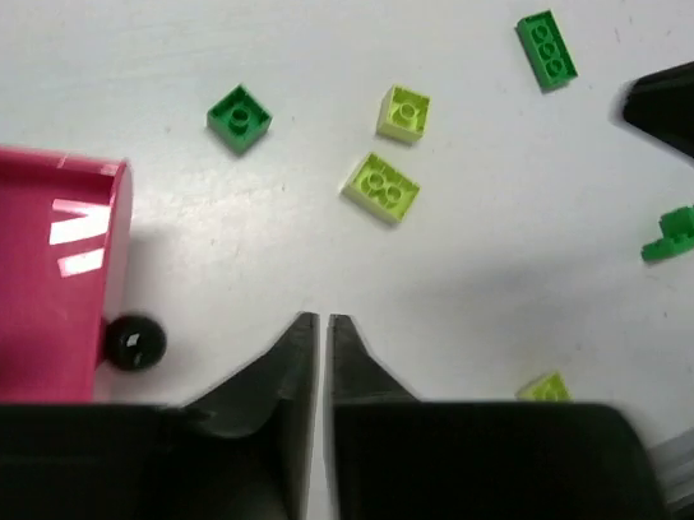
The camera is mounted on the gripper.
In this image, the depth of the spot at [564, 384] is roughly 15.4 in.
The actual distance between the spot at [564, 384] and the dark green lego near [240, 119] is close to 12.5 in.
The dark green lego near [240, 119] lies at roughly 14.0 in from the camera.
